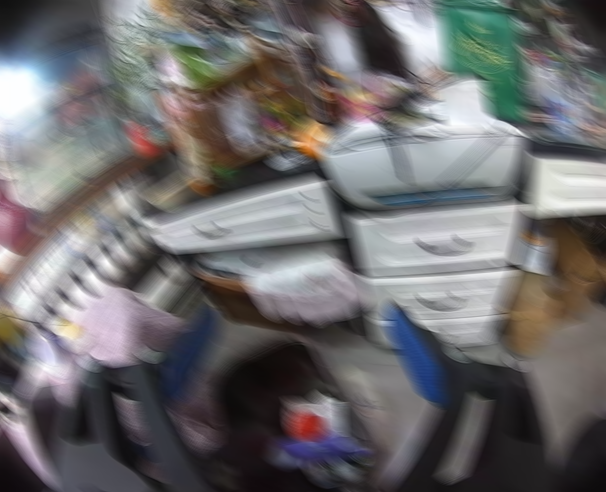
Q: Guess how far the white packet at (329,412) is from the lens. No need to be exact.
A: 45 cm
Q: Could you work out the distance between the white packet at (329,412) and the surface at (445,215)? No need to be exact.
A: 52 cm
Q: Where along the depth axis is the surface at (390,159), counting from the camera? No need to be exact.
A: 37 cm
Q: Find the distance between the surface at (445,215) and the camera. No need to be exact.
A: 43 cm
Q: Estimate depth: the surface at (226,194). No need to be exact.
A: 61 cm
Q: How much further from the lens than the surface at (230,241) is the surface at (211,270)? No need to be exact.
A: 26 cm
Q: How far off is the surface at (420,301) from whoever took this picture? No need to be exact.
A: 58 cm
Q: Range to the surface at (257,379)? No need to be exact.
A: 41 cm
